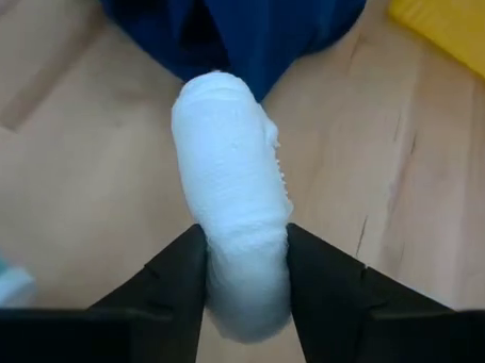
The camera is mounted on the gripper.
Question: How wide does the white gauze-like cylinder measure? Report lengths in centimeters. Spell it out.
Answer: Three centimetres

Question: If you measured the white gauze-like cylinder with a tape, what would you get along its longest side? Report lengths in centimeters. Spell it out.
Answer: Eight centimetres

